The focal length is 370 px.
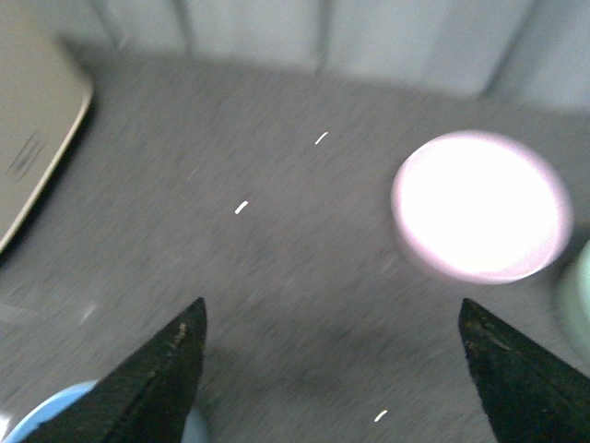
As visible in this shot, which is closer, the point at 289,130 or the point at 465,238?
the point at 465,238

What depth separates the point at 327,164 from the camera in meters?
0.340

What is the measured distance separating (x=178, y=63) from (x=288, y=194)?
20.9 cm

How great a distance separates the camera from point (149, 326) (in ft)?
0.941

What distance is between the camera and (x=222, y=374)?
0.269m

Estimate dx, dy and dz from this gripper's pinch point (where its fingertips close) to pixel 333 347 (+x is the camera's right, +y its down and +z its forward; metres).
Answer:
(0.020, 0.068, 0.173)

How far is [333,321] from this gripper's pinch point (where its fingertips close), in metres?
0.189

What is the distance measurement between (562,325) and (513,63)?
0.262 m

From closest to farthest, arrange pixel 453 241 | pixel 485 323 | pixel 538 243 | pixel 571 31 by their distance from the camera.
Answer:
1. pixel 485 323
2. pixel 538 243
3. pixel 453 241
4. pixel 571 31

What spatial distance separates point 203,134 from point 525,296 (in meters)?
0.316

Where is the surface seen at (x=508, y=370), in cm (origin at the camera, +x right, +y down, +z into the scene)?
(4.7, 3.2, 8.0)

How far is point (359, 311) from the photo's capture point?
284mm

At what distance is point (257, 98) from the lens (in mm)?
377

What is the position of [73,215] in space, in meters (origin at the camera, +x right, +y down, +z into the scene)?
(-0.202, -0.010, 0.331)

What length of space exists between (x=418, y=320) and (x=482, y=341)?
0.660ft

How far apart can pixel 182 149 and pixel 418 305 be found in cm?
25.5

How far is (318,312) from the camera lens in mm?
285

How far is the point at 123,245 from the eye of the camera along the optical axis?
317mm

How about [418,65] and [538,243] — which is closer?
[538,243]

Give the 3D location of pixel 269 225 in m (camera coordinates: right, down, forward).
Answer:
(-0.022, 0.000, 0.318)

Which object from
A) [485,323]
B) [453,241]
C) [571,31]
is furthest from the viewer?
[571,31]

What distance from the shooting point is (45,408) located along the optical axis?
0.178m

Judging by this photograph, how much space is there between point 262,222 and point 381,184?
4.37 inches

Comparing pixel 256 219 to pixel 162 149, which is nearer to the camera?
pixel 256 219

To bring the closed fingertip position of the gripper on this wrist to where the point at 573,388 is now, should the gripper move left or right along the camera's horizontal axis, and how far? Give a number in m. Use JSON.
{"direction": "right", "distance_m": 0.044}

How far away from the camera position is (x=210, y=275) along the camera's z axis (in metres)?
0.302

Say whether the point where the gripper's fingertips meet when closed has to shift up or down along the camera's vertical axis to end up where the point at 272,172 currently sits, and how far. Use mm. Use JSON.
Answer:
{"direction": "up", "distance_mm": 72}
